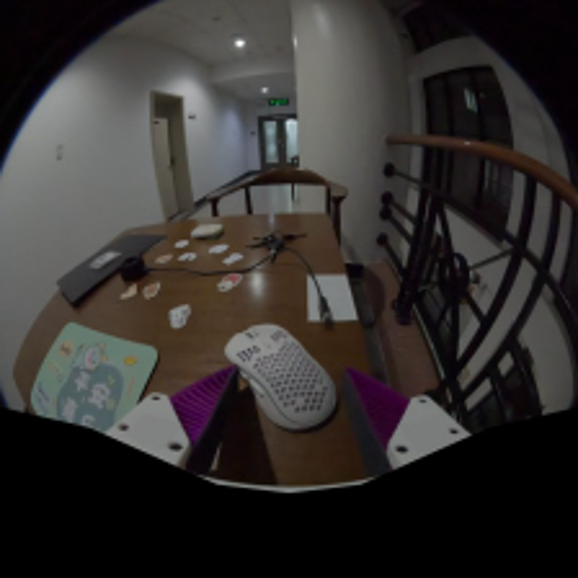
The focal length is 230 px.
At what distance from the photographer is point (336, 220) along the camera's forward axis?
88.4cm

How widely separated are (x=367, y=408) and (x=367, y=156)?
4.586ft

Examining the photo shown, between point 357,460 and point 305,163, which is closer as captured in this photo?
point 357,460

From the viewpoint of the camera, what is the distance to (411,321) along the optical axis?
1076 millimetres

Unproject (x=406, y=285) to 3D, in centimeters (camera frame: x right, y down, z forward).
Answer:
(58.9, -1.6, 103.3)

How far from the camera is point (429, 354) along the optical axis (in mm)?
883

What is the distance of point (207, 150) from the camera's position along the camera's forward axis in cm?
363.5

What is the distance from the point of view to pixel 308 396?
0.502ft

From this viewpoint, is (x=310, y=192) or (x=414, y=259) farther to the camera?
(x=310, y=192)

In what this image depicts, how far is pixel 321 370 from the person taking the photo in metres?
0.173

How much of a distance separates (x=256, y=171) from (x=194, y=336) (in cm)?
717.9

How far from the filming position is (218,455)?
0.451ft

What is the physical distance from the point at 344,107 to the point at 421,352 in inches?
55.67

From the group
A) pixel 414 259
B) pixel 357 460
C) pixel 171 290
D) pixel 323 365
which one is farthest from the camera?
pixel 414 259

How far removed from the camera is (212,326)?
0.866ft

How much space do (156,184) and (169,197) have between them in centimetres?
73.3

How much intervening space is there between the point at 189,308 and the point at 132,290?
14.9 centimetres

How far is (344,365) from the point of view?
0.214 meters

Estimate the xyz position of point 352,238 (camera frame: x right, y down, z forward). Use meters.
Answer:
(0.423, -0.334, 1.461)

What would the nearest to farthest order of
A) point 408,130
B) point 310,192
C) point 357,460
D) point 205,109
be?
point 357,460
point 408,130
point 310,192
point 205,109

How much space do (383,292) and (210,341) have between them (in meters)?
1.187

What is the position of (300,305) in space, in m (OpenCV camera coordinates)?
(0.014, 0.023, 0.292)

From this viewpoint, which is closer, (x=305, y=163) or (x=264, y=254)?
(x=264, y=254)
